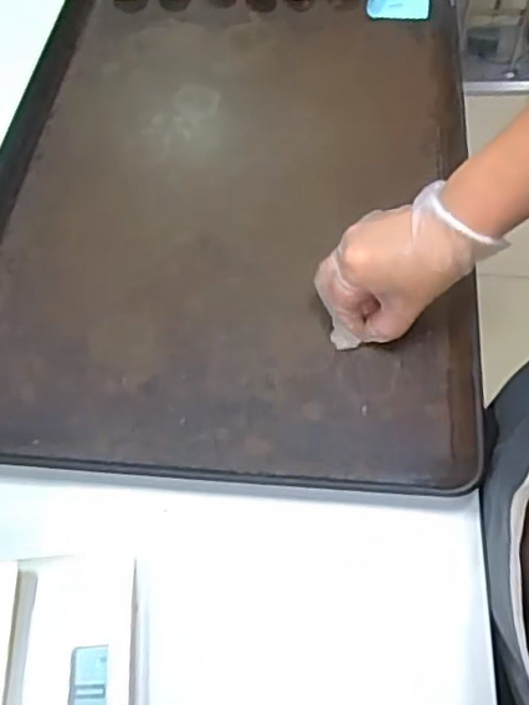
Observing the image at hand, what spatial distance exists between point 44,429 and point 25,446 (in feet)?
0.054

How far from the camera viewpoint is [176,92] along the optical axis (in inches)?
26.76

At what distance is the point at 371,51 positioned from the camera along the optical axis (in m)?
0.700

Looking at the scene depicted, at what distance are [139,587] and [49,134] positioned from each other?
42.7cm

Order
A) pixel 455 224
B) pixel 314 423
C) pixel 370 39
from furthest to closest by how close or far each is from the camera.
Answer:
pixel 370 39, pixel 314 423, pixel 455 224

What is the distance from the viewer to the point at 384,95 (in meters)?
0.667

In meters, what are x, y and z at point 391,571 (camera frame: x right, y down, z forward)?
(0.081, 0.137, 0.461)

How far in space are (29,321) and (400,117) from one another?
1.255 feet

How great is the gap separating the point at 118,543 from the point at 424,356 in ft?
0.808

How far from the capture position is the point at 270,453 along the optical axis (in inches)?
19.21

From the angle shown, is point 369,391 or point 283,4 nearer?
point 369,391

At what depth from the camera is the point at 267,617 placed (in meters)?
0.453

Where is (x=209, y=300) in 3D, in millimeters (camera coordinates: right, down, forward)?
(-44, -43, 559)

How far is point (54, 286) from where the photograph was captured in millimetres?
559

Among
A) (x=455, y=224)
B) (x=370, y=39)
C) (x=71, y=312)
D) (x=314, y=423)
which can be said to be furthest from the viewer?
(x=370, y=39)

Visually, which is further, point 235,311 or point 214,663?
point 235,311

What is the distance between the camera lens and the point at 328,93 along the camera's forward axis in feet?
2.214

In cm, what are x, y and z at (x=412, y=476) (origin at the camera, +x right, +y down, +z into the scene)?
(9.8, 8.0, 47.1)

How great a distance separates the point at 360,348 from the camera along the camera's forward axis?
1.713 ft

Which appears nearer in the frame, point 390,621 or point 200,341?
point 390,621

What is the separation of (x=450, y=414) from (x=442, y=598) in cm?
11.6

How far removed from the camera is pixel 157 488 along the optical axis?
480 millimetres

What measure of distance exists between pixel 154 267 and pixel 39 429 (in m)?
0.156
